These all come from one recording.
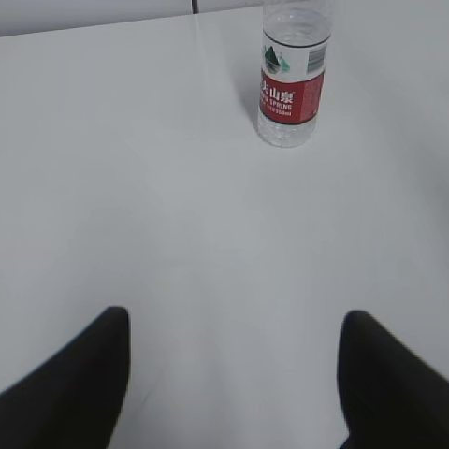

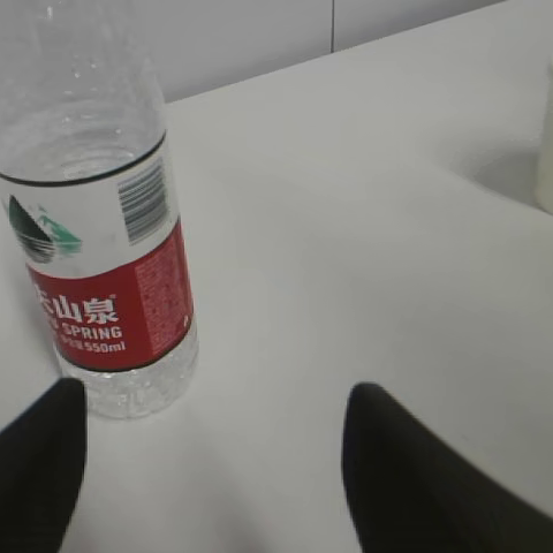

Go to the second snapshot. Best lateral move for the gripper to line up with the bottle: left.
